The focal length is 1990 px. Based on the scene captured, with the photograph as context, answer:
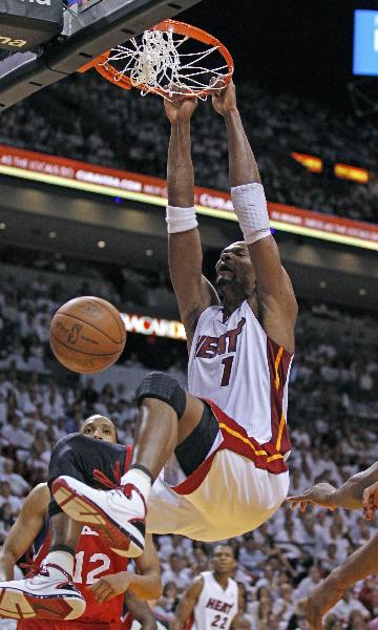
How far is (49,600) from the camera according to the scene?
27.1 ft

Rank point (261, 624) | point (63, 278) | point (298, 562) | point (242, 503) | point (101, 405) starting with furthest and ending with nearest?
point (63, 278), point (101, 405), point (298, 562), point (261, 624), point (242, 503)

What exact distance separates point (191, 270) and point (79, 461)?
1678mm

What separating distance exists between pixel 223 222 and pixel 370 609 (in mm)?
13515

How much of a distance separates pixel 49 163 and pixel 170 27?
22.6 m

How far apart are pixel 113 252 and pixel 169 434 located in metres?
32.3

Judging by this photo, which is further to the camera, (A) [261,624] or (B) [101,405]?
(B) [101,405]

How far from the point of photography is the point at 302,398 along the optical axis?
1511 inches

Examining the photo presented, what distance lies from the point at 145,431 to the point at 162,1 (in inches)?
75.8

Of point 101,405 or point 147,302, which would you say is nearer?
point 101,405

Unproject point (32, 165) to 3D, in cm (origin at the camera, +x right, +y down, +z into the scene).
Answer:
(-255, -243, 3238)

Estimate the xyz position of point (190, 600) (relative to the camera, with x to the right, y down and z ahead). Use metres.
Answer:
(0.01, 2.56, 17.85)

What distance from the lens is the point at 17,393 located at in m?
28.9

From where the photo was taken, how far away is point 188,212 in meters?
10.2

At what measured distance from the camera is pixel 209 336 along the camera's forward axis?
31.5 ft

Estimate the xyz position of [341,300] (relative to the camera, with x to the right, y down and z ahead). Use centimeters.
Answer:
(350, -32, 4554)

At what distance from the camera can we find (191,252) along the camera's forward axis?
33.3 feet

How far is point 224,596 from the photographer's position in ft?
59.3

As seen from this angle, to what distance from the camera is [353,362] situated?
42.3 metres

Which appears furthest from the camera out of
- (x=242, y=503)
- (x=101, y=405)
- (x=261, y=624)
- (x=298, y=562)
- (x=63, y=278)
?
(x=63, y=278)

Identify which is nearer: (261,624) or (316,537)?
(261,624)

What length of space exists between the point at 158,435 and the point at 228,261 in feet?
7.23

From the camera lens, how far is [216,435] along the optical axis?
27.9ft
